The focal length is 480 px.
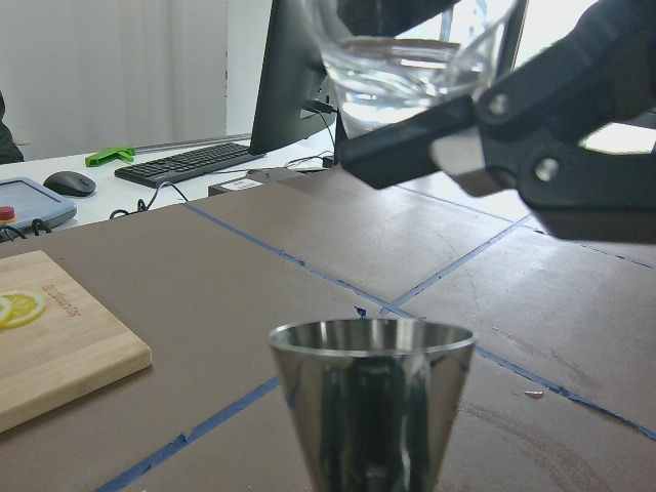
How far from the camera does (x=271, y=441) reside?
345 mm

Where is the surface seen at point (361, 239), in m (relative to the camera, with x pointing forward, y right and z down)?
(0.693, 0.048, -0.014)

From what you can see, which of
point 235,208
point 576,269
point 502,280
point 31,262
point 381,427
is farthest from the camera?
point 235,208

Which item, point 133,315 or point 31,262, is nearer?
point 133,315

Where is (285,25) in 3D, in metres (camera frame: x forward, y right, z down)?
(0.848, -0.077, -0.398)

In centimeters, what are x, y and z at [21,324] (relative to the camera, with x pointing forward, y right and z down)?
(40.5, -26.2, 6.5)

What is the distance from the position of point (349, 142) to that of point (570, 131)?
5.5cm

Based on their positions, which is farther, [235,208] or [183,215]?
[235,208]

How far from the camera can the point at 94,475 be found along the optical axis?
30.5 cm

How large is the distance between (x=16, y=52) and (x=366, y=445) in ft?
8.505

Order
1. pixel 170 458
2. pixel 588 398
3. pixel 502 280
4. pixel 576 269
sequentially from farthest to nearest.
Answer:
1. pixel 576 269
2. pixel 502 280
3. pixel 588 398
4. pixel 170 458

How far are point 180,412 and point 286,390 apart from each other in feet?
0.678

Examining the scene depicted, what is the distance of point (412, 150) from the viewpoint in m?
0.124

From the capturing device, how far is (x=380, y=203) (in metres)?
0.849

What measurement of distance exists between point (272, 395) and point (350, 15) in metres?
0.326

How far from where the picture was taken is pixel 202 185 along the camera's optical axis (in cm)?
115.4

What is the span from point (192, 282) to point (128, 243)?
0.131 meters

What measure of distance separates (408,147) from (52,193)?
3.205 ft

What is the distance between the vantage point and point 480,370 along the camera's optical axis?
444 millimetres

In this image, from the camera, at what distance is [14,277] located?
475 millimetres

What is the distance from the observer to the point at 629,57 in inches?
3.85

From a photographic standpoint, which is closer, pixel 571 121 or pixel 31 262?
pixel 571 121

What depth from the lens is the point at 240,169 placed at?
130.1 cm
